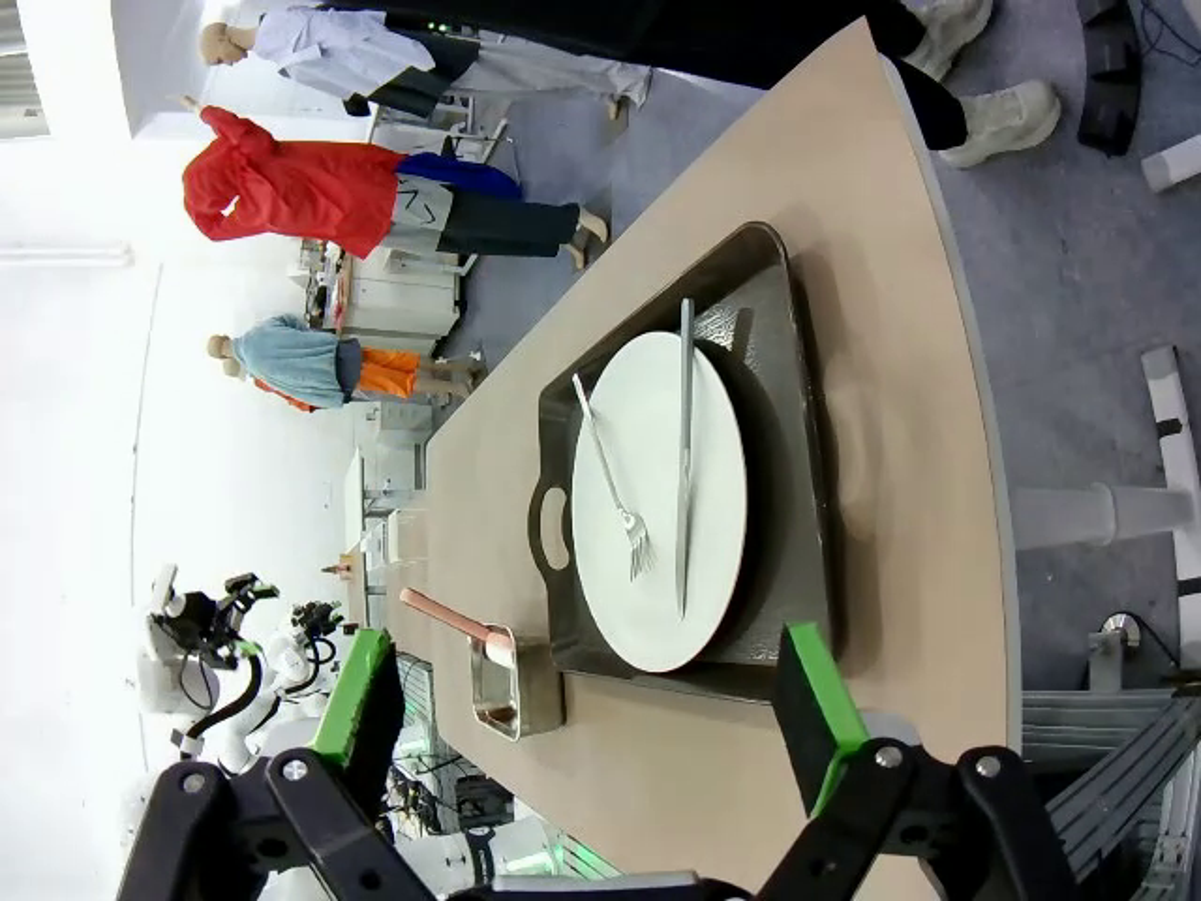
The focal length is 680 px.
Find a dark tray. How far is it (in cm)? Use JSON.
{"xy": [753, 327], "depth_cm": 44.0}
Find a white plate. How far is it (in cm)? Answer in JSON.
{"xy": [635, 395], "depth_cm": 55.0}
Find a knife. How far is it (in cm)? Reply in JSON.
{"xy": [685, 308], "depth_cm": 46.1}
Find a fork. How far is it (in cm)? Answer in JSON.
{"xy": [635, 530], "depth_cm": 54.5}
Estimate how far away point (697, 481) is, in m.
0.473
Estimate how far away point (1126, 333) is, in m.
0.855
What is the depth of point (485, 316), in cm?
371.8
